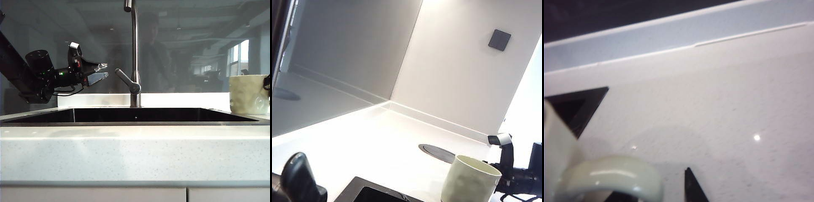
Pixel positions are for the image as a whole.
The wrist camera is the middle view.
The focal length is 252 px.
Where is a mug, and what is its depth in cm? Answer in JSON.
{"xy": [470, 186], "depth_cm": 45.5}
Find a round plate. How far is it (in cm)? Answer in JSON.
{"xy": [437, 153], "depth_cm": 84.0}
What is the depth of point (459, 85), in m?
1.286
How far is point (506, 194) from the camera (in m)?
0.576
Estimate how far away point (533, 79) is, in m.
3.291
